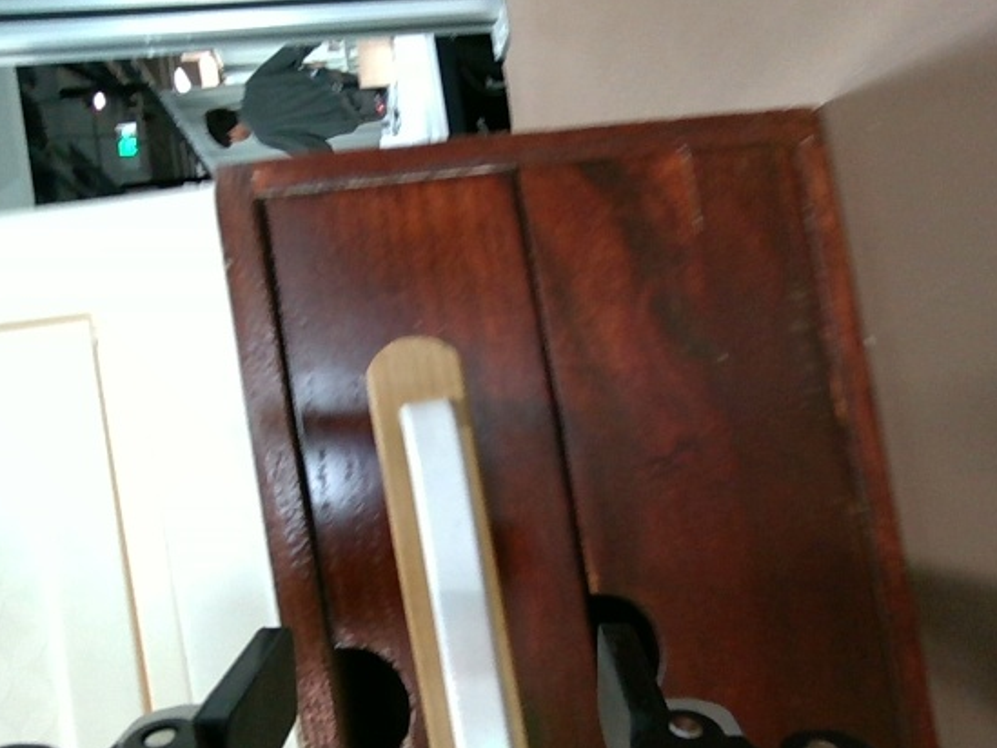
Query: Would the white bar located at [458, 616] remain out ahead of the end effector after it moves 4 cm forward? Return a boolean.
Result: false
